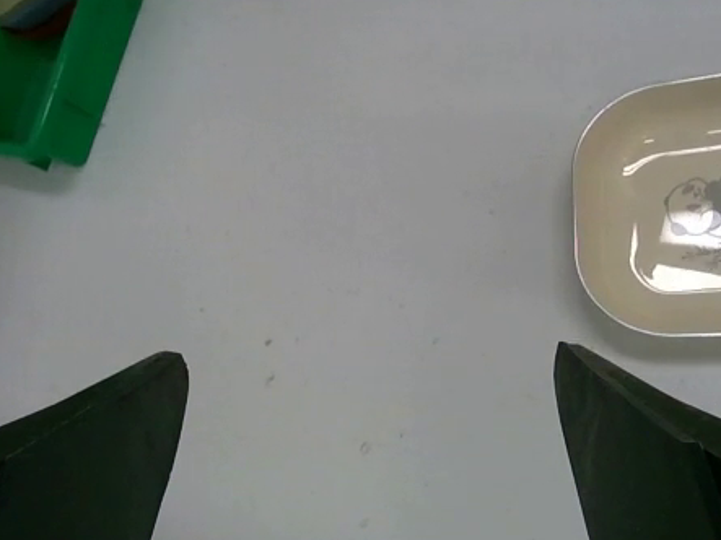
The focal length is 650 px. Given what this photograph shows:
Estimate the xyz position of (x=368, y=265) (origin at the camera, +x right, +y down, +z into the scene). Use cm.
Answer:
(0.6, -0.3, 44.5)

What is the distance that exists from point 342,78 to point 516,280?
214mm

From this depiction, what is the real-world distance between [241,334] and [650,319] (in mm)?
282

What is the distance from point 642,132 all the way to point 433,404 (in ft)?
0.672

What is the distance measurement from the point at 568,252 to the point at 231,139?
29.1cm

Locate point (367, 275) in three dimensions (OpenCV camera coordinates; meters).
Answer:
(0.005, 0.004, 0.444)

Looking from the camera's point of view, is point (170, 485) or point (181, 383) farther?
point (170, 485)

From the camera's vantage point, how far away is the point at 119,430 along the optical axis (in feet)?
0.376

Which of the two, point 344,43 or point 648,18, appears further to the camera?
point 344,43

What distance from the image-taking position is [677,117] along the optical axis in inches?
14.13

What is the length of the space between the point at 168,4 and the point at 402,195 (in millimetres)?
333

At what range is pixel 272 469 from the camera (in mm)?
440

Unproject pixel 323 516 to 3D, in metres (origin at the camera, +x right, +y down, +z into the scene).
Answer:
(-0.024, 0.159, 0.414)

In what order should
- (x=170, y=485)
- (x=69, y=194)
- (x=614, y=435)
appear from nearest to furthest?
(x=614, y=435), (x=170, y=485), (x=69, y=194)

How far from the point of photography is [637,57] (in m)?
0.394

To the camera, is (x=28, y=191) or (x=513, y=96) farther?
(x=28, y=191)

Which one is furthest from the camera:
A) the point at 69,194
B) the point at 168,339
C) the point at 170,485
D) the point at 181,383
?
the point at 69,194

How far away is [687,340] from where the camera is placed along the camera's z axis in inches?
13.45

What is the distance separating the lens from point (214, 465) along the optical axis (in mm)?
462

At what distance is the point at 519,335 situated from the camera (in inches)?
15.15

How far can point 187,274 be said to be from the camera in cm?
51.8

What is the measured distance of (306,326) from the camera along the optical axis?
0.455m

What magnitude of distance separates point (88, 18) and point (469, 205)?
393 millimetres
